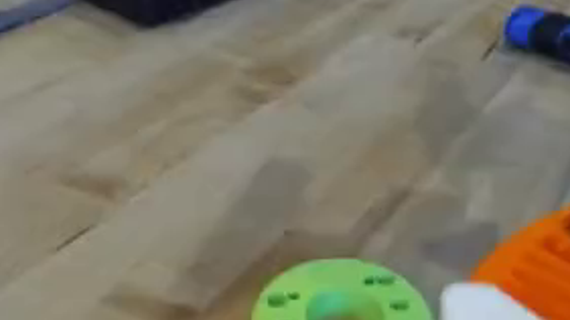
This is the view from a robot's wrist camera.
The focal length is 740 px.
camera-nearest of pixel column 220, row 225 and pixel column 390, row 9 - pixel column 220, row 225
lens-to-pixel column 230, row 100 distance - 56.2cm
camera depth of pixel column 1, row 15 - 64.1cm
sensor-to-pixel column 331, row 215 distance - 45.1cm
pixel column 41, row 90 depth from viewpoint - 55.9cm
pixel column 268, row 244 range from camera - 42.8cm
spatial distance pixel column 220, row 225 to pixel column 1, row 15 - 31.3cm
